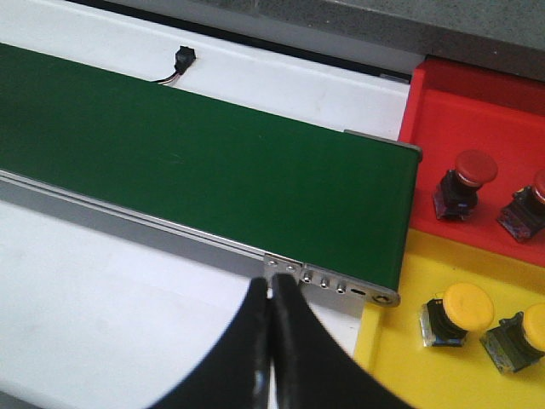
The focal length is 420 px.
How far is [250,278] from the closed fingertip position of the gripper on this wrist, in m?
0.295

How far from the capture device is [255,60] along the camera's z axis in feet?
1.882

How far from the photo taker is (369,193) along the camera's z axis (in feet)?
1.237

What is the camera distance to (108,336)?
372 millimetres

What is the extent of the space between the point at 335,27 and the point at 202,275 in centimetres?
33.6

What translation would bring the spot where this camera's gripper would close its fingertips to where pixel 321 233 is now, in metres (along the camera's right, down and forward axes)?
(0.041, 0.001, 0.238)

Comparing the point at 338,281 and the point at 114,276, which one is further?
the point at 114,276

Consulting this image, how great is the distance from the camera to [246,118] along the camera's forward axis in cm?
42.4

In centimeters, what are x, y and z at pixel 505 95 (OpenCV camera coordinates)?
(28.5, -12.1, 51.2)

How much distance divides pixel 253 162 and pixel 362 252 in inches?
5.12

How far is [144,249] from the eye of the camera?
16.52 inches

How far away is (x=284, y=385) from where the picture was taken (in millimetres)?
71

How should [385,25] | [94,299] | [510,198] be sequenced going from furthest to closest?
1. [385,25]
2. [510,198]
3. [94,299]

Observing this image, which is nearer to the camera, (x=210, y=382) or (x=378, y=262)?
(x=210, y=382)

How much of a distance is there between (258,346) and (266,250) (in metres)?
0.268

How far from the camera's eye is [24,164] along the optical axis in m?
0.389

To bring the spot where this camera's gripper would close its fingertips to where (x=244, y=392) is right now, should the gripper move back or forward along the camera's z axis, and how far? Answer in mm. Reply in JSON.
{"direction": "back", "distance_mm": 53}

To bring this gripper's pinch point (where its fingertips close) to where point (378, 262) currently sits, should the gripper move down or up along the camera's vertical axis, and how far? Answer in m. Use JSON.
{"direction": "down", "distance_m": 0.023}

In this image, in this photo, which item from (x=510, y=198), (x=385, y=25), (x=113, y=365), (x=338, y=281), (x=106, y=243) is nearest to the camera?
(x=338, y=281)

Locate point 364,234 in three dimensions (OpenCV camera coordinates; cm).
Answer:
(7.9, 3.4, 35.5)

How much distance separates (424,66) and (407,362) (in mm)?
346

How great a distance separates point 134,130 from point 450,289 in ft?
1.035

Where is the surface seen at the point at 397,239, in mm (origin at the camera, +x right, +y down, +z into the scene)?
(107, 37, 353)

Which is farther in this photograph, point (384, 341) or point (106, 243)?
point (106, 243)

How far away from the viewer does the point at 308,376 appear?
0.068 meters

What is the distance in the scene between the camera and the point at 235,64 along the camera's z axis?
57.0 centimetres

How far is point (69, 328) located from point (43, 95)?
0.238 metres
